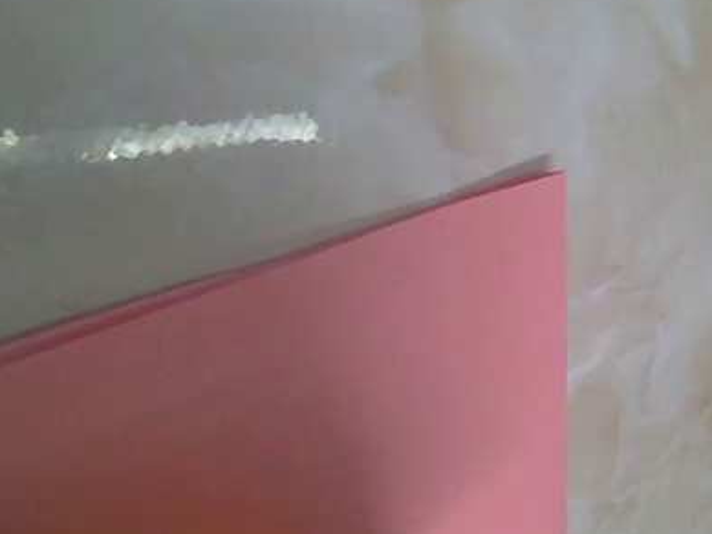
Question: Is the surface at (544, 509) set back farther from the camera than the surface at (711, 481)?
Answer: no

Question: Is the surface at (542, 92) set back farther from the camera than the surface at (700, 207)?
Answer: no

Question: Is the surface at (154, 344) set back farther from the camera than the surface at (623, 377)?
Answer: no

